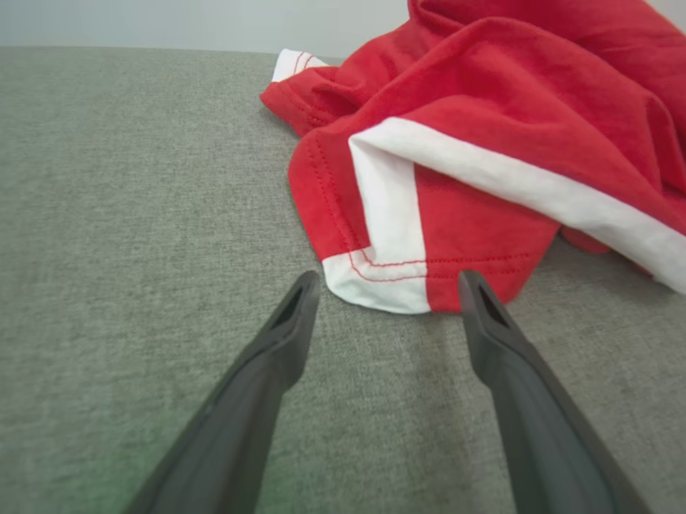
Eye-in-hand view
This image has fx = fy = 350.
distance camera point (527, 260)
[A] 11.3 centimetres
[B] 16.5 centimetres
A
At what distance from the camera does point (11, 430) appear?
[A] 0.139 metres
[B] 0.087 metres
B
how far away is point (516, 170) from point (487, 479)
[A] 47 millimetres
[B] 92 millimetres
B
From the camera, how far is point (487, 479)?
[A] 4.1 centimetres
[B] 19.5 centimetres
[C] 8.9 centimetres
C
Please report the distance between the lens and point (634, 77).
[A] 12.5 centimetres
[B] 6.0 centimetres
A
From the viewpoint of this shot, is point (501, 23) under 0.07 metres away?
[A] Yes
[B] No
B
